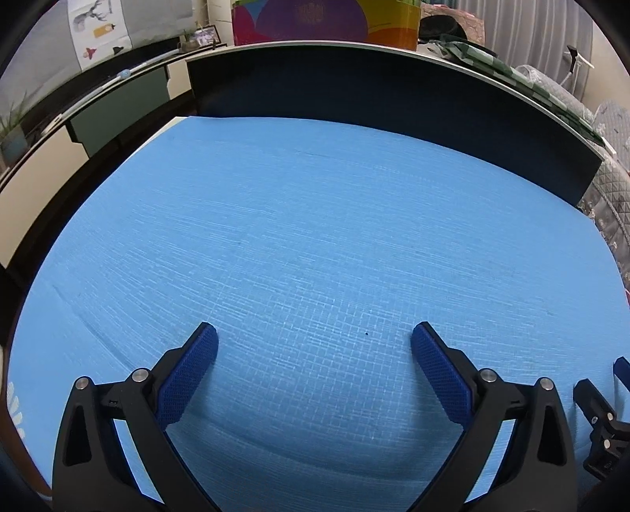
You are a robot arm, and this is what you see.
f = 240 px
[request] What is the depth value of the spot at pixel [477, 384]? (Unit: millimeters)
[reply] 61 mm
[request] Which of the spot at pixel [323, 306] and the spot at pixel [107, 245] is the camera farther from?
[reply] the spot at pixel [107, 245]
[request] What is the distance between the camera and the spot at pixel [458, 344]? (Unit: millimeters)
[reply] 109 mm
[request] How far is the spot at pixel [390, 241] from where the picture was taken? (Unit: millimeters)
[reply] 149 mm
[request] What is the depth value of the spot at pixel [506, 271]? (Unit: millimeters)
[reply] 134 mm
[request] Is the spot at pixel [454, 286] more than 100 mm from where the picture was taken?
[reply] yes
